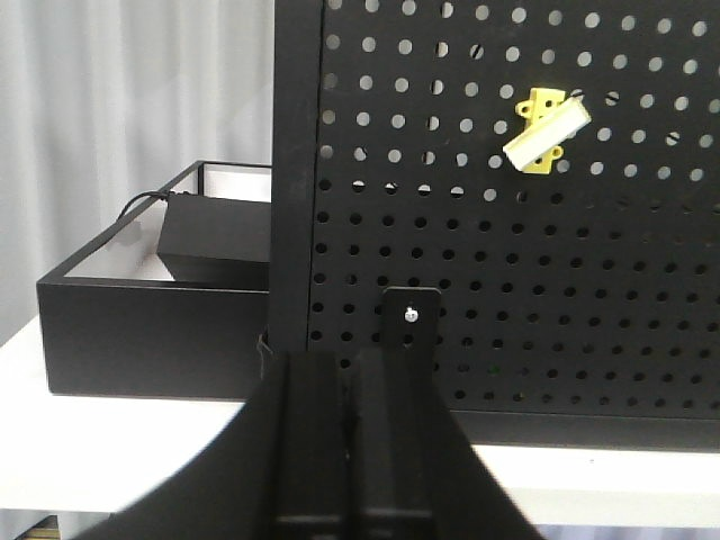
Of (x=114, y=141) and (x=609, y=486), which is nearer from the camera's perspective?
(x=609, y=486)

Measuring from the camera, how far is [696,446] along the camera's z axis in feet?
1.023

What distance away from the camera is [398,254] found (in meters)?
0.273

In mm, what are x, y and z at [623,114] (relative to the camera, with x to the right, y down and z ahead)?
(125, -60, 252)

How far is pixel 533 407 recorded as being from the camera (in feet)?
0.990

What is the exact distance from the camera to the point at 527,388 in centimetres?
29.8

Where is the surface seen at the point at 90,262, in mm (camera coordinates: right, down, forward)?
(-165, 11, 357)

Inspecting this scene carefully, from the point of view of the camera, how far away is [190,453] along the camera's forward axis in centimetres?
29.3

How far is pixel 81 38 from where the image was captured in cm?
91.9

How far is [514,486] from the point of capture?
0.959 ft

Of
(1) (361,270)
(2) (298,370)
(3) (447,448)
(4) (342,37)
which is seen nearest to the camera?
(3) (447,448)

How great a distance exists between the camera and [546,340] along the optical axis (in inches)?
11.36

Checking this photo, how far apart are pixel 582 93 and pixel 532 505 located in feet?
0.685

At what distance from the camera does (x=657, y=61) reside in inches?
9.62

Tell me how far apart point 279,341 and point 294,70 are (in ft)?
0.436

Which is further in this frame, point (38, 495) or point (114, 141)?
point (114, 141)

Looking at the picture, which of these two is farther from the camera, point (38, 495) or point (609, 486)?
point (609, 486)

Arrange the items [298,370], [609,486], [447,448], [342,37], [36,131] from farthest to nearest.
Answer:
1. [36,131]
2. [609,486]
3. [342,37]
4. [298,370]
5. [447,448]

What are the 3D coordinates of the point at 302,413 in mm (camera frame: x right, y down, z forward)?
(-7, 27, 88)

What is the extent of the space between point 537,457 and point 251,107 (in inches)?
31.60

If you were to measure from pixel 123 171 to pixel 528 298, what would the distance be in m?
0.848

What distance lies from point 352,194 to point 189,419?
16.4cm

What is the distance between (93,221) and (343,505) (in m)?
1.079
